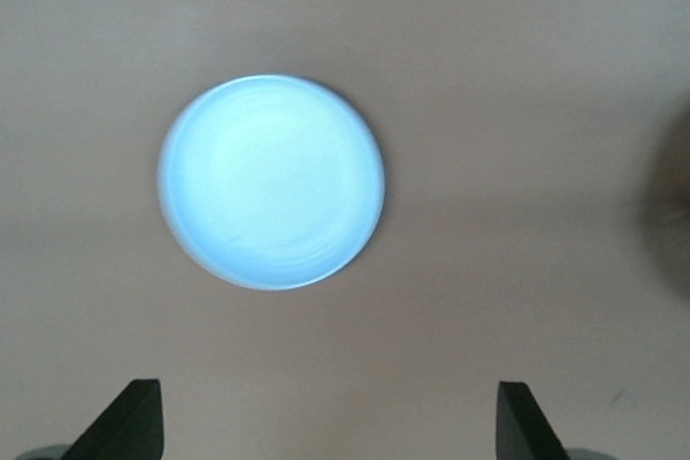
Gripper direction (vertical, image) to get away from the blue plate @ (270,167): down.
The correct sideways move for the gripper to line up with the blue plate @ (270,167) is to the left.
